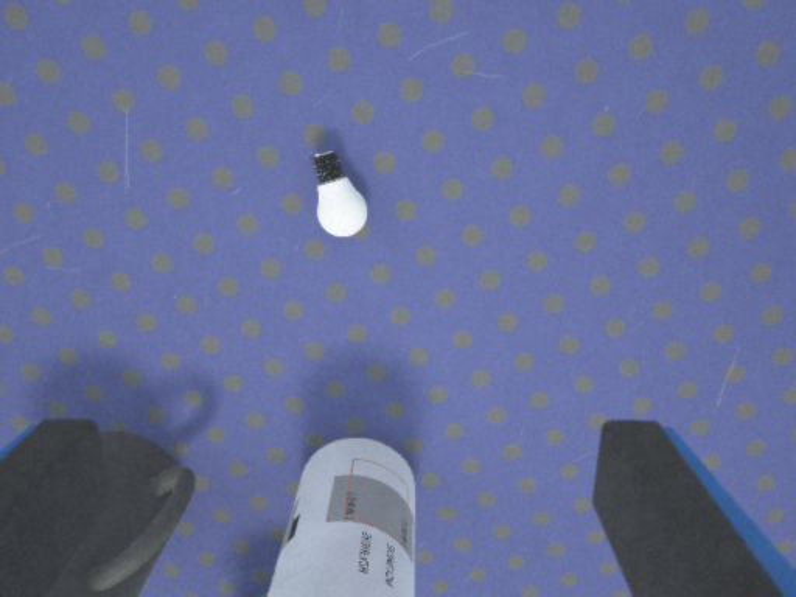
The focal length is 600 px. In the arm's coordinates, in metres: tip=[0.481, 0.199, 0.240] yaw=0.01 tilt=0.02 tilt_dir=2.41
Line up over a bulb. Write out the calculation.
Bulb: at (338, 196)
Where the gripper would land: (392, 212)
Error right in the image ~ -0.024 m
Error up in the image ~ 0.011 m
Image right, in the arm's axes = (cos(yaw), sin(yaw)) = (cos(0.01), sin(0.01)) = (1.000, 0.010)
Image up, in the arm's axes = (-sin(yaw), cos(yaw)) = (-0.010, 1.000)
Move = error right * image right + error up * image up = -0.024 * (1.000, 0.010) + 0.011 * (-0.010, 1.000) = (-0.024, 0.011) m
Target = tip + move = (0.481, 0.199) + (-0.024, 0.011) = (0.457, 0.210) m
Length of the move = sqrt((-0.024)**2 + 0.011**2) = 0.026 m
Already lined up (within 0.02 m)? 0.026 >= 0.02, so no
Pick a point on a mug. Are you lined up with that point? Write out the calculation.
Mug: at (129, 518)
Where the gripper would land: (392, 212)
Error right in the image ~ -0.131 m
Error up in the image ~ -0.145 m
Image right, in the arm's axes = (cos(yaw), sin(yaw)) = (cos(0.01), sin(0.01)) = (1.000, 0.010)
Image up, in the arm's axes = (-sin(yaw), cos(yaw)) = (-0.010, 1.000)
Move = error right * image right + error up * image up = -0.131 * (1.000, 0.010) + (-0.145) * (-0.010, 1.000) = (-0.130, -0.146) m
Target = tip + move = (0.481, 0.199) + (-0.130, -0.146) = (0.351, 0.053) m
Length of the move = sqrt((-0.130)**2 + (-0.146)**2) = 0.195 m
Lined up (within 0.02 m)? 0.195 >= 0.02, so no
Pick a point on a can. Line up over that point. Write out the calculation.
Can: at (350, 526)
Where the gripper would land: (392, 212)
Error right in the image ~ -0.017 m
Error up in the image ~ -0.128 m
Image right, in the arm's axes = (cos(yaw), sin(yaw)) = (cos(0.01), sin(0.01)) = (1.000, 0.010)
Image up, in the arm's axes = (-sin(yaw), cos(yaw)) = (-0.010, 1.000)
Move = error right * image right + error up * image up = -0.017 * (1.000, 0.010) + (-0.128) * (-0.010, 1.000) = (-0.016, -0.128) m
Target = tip + move = (0.481, 0.199) + (-0.016, -0.128) = (0.465, 0.071) m
Length of the move = sqrt((-0.016)**2 + (-0.128)**2) = 0.129 m
Already lined up (within 0.02 m)? 0.129 >= 0.02, so no
